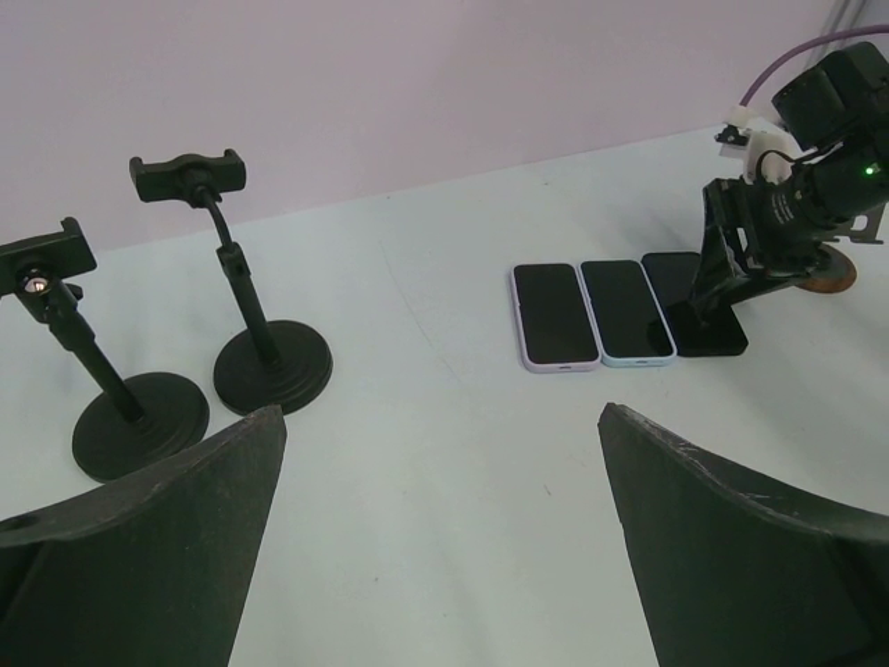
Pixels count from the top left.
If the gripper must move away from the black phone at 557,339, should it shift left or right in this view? Left
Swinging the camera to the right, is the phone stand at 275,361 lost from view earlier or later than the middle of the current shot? Earlier
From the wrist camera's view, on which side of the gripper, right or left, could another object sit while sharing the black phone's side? Right
